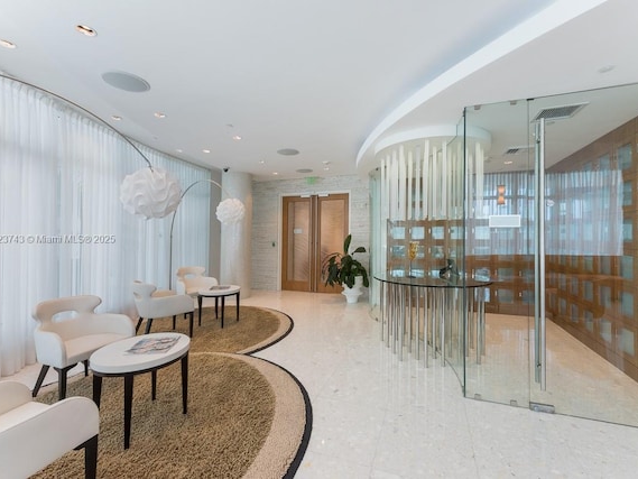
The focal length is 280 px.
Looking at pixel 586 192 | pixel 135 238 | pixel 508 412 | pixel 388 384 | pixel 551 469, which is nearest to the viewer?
pixel 551 469

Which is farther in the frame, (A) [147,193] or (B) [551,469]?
(A) [147,193]

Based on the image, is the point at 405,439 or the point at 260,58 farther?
the point at 260,58

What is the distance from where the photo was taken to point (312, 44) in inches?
87.5

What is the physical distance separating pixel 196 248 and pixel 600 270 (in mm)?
6917

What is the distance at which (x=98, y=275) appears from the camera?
13.9ft

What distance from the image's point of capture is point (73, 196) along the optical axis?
12.6ft

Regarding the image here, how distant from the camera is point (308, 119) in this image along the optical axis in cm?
365

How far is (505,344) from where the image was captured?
134 inches

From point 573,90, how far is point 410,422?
3.06 metres

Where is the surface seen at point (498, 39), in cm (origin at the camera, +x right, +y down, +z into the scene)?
(126, -140, 189)

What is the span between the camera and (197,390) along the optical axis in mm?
2590

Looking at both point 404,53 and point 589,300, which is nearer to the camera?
point 404,53

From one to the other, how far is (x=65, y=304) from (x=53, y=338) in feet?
1.72

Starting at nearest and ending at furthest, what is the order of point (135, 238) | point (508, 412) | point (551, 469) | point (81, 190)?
point (551, 469)
point (508, 412)
point (81, 190)
point (135, 238)

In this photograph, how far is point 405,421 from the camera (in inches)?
84.2

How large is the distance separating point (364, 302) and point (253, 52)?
5.17 m

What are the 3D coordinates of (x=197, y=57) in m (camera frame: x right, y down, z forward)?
(-1.04, -1.57, 2.46)

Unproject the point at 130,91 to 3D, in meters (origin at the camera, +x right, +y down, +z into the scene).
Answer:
(-2.01, -1.59, 3.08)

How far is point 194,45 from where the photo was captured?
2.30m

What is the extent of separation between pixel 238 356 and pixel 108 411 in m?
1.31

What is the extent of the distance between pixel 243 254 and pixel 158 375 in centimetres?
389

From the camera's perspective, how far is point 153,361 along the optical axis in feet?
6.44
